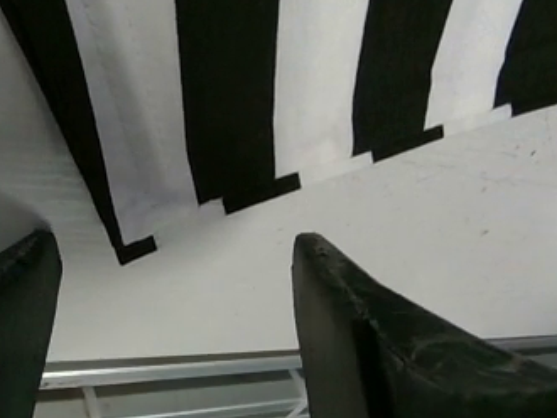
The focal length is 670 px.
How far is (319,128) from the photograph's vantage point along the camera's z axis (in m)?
0.153

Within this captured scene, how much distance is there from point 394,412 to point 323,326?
37 mm

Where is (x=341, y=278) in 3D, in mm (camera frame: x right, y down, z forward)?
(10, 12, 113)

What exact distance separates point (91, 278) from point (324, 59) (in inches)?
3.07

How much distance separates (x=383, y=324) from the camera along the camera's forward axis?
0.309ft

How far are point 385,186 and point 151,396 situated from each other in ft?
0.399

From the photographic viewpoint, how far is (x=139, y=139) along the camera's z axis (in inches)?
5.17

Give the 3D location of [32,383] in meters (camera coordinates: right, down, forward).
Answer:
(-0.048, 0.034, 0.126)

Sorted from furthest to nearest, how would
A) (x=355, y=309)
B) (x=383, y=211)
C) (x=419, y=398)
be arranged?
(x=383, y=211) → (x=355, y=309) → (x=419, y=398)

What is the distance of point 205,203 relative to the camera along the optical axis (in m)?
0.156

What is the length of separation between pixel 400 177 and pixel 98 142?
0.089 meters

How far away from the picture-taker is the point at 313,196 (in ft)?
0.570

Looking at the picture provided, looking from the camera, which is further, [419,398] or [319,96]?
[319,96]

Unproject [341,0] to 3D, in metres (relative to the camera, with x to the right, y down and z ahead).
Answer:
(0.012, -0.040, 0.126)

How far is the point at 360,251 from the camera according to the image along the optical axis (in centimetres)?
20.8

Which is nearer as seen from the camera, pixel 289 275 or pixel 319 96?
pixel 319 96

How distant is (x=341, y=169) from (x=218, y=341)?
0.263 feet

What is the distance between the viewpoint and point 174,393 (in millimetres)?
248

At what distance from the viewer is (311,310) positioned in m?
0.119

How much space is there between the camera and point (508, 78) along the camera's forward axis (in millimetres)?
167

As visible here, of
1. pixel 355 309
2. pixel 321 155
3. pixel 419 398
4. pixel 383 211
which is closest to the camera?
pixel 419 398

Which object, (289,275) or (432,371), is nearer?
(432,371)

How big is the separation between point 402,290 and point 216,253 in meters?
0.091
